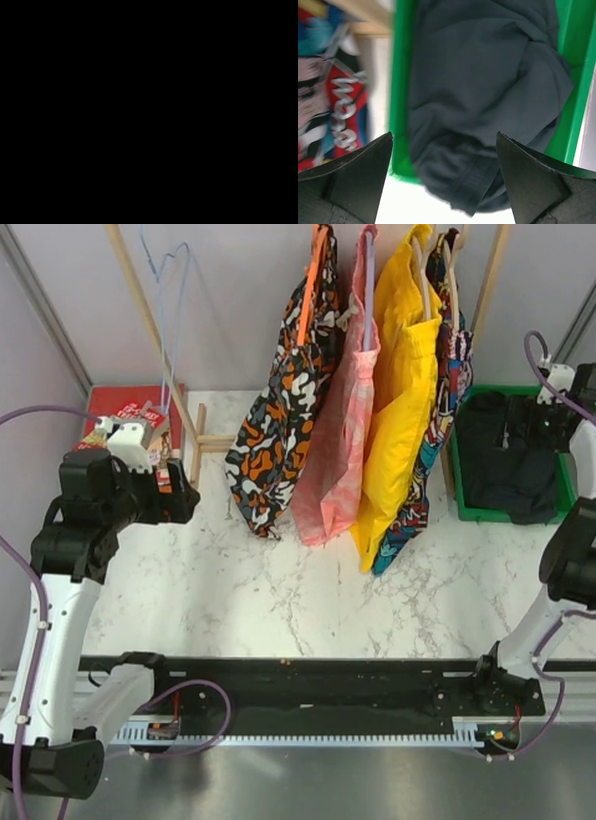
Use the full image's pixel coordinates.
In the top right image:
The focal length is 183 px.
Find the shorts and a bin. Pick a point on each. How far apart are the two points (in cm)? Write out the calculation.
Shorts: at (484, 79), depth ≈ 24.8 cm
Bin: at (401, 84), depth ≈ 25.6 cm
Difference in the image plane ≈ 11.5 cm
Depth difference = 25.6 - 24.8 = 0.8 cm
Total distance = √(difference in the image plane² + depth difference²) = √(11.5² + 0.8²) = 11.5 cm
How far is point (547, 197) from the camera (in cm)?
7.5
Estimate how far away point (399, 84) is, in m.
0.25
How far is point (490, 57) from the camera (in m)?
0.24
